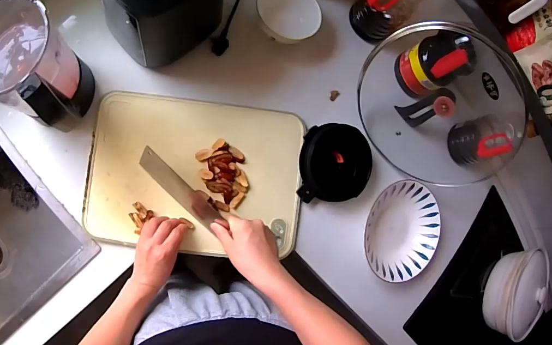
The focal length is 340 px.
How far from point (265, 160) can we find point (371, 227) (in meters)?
0.262

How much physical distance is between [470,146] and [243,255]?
566mm

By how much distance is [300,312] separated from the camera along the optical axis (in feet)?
1.406

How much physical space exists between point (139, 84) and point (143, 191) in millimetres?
196

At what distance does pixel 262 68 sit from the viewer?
625 mm

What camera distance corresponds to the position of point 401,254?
0.667m

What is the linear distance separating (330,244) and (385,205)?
0.137 m

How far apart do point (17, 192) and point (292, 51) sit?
718 millimetres

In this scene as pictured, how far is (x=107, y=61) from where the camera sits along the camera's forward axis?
55.6 cm

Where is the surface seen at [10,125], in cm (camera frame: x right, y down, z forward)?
(-50.2, -8.4, 49.1)

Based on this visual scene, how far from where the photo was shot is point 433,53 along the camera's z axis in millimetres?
599

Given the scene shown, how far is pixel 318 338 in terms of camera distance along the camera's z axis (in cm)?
41.1

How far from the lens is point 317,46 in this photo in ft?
2.188

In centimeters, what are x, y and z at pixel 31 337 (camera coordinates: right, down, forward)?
(-46.5, 35.9, 48.9)

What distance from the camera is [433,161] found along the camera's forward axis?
71.7 centimetres

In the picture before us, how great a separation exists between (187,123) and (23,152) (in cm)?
32.2

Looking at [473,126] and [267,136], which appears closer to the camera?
[267,136]

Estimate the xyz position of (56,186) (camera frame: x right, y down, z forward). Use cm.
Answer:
(-39.0, 3.2, 51.3)

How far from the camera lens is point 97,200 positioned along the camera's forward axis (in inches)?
20.95
